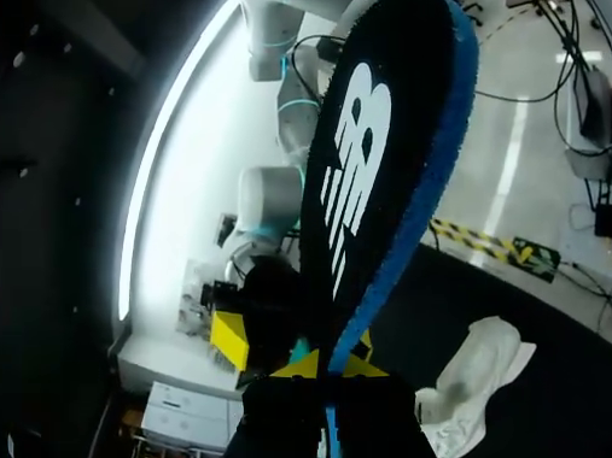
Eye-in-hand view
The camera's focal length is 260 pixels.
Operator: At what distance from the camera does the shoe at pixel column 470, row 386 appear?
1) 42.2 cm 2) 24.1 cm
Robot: 2
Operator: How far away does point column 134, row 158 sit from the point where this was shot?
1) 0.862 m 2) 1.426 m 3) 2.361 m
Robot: 3
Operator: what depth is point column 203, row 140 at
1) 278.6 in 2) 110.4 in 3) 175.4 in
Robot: 2
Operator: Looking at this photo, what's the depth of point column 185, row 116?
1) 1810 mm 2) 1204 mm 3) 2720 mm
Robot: 3
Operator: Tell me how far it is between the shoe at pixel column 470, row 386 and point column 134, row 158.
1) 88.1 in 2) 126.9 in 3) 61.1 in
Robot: 2
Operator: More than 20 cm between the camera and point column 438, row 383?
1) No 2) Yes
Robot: 2
